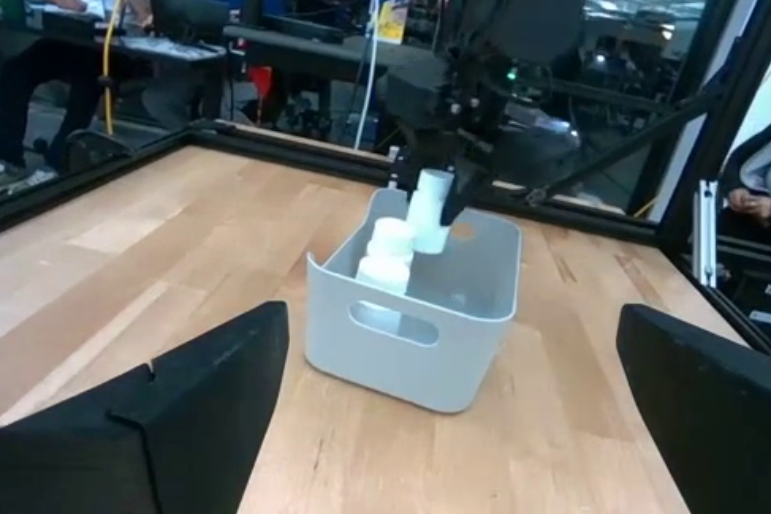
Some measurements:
Q: Please say distance from gripper finger tip until the bottle at (432,209).
A: 12.9 in
